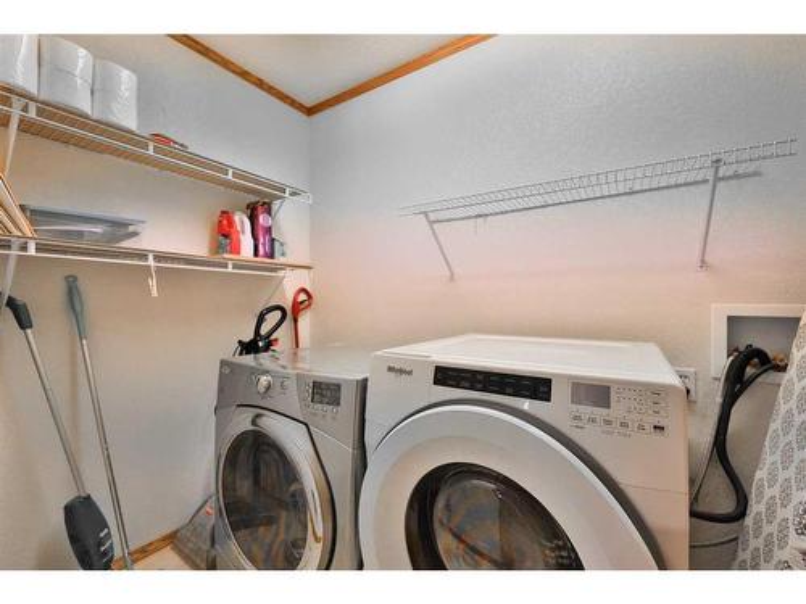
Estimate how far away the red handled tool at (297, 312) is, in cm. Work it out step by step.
Edges: (310, 291), (293, 347)
Physical span across the view ~ 35.7 cm
Span in the image = sqrt((310 - 293)**2 + (347 - 291)**2) = 59 px
Focal length ~ 350 px
Depth = focal length * physical span / span in the image = 350 * 35.7 / 59 = 211.8 cm
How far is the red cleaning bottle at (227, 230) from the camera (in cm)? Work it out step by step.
Edges: (227, 210), (230, 255)
Physical span across the view ~ 21.6 cm
Span in the image = sqrt((230 - 227)**2 + (255 - 210)**2) = 45 px
Depth = focal length * physical span / span in the image = 350 * 21.6 / 45 = 168.0 cm
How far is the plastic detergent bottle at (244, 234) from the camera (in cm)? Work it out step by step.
Edges: (242, 211), (248, 257)
Physical span across the view ~ 22.7 cm
Span in the image = sqrt((248 - 242)**2 + (257 - 211)**2) = 46 px
Depth = focal length * physical span / span in the image = 350 * 22.7 / 46 = 172.7 cm
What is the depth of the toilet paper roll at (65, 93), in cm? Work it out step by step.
Edges: (39, 82), (91, 95)
Physical span across the view ~ 16.3 cm
Span in the image = sqrt((91 - 39)**2 + (95 - 82)**2) = 54 px
Depth = focal length * physical span / span in the image = 350 * 16.3 / 54 = 105.6 cm
